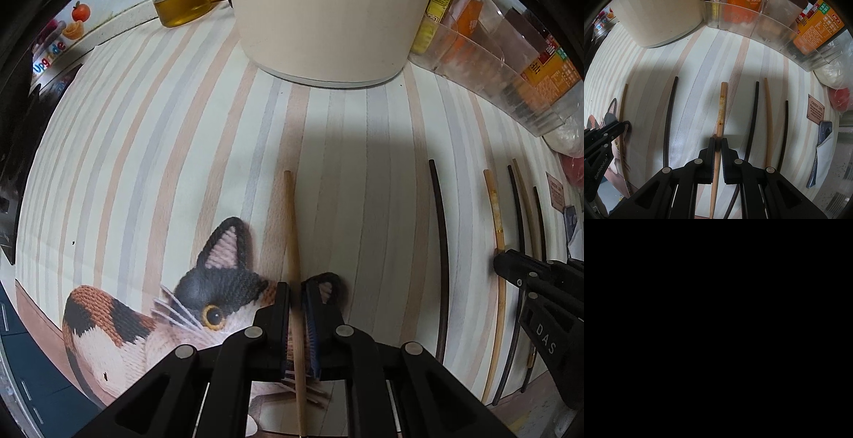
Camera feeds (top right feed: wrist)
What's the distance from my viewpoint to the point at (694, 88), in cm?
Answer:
12 centimeters
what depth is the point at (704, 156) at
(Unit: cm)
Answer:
9 centimeters
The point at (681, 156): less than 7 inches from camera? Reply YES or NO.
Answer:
YES
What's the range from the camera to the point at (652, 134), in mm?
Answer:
115 millimeters
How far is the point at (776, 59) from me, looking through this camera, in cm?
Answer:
13 centimeters
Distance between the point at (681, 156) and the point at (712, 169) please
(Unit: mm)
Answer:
58 millimeters
